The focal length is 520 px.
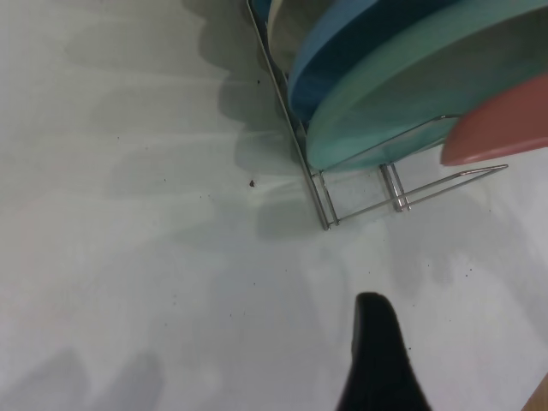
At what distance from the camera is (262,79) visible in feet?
1.242

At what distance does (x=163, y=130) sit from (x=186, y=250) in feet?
0.245

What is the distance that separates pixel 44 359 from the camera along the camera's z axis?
0.825 ft

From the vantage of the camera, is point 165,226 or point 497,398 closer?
point 165,226

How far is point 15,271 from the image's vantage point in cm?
25.4

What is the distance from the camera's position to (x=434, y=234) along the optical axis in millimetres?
445

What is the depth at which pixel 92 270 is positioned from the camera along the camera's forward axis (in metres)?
0.274

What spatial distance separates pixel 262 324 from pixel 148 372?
76 mm

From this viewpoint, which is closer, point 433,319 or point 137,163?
point 137,163

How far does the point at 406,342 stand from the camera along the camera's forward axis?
1.292 feet

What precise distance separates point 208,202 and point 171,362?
9.6 cm

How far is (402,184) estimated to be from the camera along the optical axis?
43.7 centimetres

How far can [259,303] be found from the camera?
12.85 inches

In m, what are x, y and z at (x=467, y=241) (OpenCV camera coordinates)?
(0.168, 0.026, 0.470)

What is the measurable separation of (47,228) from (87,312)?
0.047m

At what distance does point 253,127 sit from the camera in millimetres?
360

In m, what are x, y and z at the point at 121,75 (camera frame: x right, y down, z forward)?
(-0.094, -0.081, 0.313)

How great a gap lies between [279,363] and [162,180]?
0.436ft

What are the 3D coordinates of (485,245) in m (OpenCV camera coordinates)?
(0.189, 0.031, 0.485)

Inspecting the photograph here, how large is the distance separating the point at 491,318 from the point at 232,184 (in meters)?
0.273

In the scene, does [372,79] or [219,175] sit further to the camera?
[219,175]
